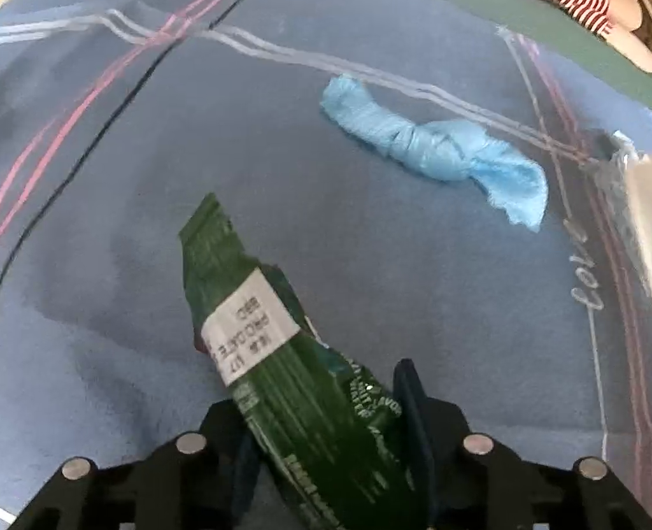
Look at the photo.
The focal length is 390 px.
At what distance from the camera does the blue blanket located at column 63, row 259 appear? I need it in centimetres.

13.7 cm

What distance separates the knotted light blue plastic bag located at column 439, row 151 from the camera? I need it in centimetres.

18.9 cm

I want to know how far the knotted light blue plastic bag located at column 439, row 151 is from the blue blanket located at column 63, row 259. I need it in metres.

0.184 m

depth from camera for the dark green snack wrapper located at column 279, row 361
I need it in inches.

3.4 in

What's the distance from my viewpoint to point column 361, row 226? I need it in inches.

7.0 in

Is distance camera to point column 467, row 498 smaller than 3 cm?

no

